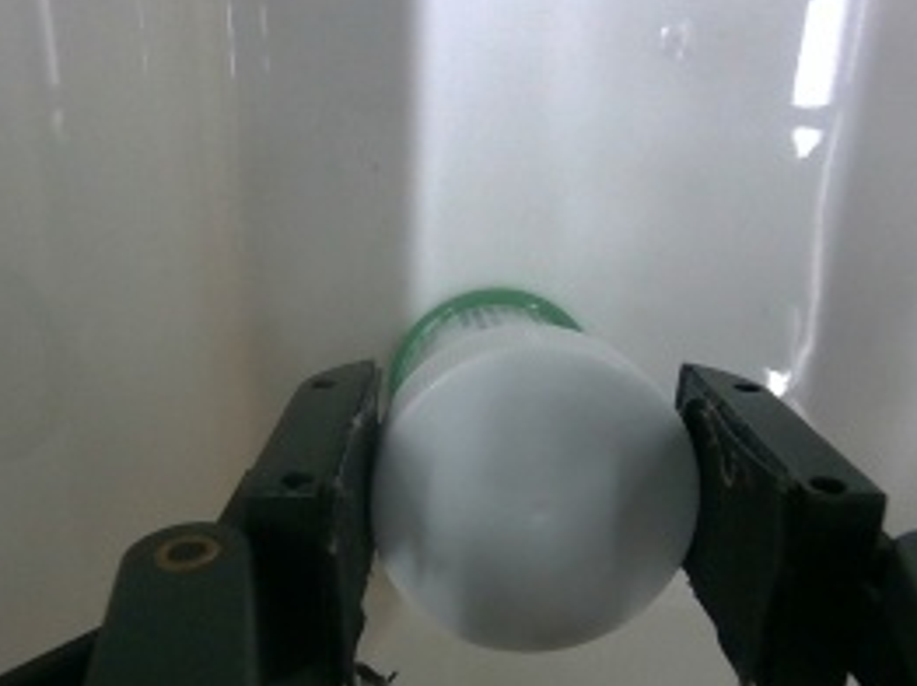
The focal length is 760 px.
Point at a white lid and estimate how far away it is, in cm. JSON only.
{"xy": [537, 474], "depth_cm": 8.7}
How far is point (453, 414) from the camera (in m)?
0.087
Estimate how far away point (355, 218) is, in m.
0.139
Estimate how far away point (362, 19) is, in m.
0.128
